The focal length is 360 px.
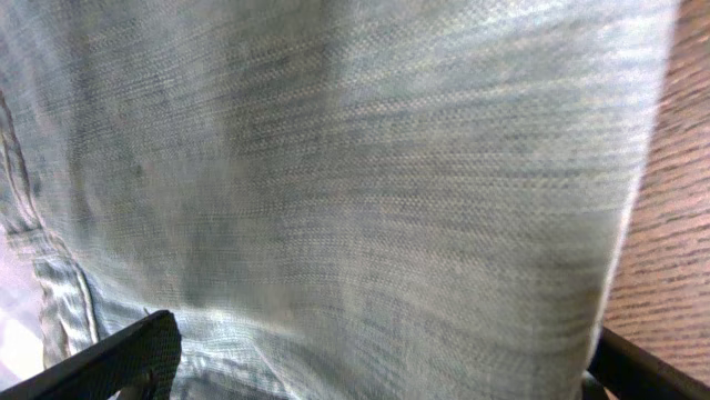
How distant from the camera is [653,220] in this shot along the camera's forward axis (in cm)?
7.6

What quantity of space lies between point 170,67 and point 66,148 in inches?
2.95

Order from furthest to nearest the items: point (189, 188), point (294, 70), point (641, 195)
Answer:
1. point (189, 188)
2. point (294, 70)
3. point (641, 195)

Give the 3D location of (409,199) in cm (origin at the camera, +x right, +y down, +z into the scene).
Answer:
(1.5, 0.0, 9.5)

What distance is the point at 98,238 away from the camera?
16.2 cm

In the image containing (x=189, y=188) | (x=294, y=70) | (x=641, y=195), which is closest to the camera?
(x=641, y=195)

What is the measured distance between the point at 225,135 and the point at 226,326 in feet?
0.27

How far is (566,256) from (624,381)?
0.086 feet

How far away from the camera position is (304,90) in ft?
0.32

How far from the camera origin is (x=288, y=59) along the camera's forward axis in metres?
0.10

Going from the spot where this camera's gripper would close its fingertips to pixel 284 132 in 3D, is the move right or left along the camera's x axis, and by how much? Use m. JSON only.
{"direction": "left", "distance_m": 0.019}

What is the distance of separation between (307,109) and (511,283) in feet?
0.23

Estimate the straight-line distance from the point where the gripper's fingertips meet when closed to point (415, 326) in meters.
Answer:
0.02

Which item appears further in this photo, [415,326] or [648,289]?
[415,326]

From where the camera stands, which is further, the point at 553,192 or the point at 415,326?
the point at 415,326

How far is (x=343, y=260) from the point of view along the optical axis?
112mm

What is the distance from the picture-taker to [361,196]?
102 mm

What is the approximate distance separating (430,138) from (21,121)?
7.13 inches

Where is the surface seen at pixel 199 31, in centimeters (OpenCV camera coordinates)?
(-4.5, -4.9, 10.6)

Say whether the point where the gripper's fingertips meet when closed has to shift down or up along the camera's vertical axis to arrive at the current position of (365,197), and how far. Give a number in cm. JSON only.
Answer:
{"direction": "up", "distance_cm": 3.5}

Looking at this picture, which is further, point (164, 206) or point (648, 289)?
point (164, 206)

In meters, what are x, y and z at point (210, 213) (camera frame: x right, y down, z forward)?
(-0.051, 0.005, 0.129)

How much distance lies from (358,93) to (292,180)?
3.4 centimetres

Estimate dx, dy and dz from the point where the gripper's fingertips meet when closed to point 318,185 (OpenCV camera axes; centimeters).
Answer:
(-0.9, -3.9, 1.2)

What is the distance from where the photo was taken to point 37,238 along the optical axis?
18.7 centimetres

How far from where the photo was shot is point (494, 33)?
74mm

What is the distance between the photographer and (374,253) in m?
0.11
